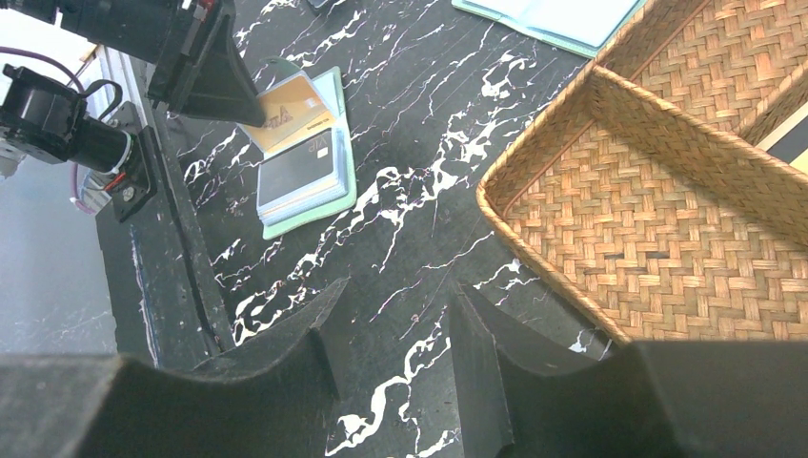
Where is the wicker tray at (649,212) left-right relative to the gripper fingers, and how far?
Right: 0.153 m
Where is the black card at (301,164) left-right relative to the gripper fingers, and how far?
Left: 0.090 m
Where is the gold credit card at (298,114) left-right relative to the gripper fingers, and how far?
Left: 0.092 m
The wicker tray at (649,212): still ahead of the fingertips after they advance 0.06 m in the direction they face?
Yes
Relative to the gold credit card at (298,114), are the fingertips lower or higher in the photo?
Lower
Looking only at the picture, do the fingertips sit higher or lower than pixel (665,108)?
Lower
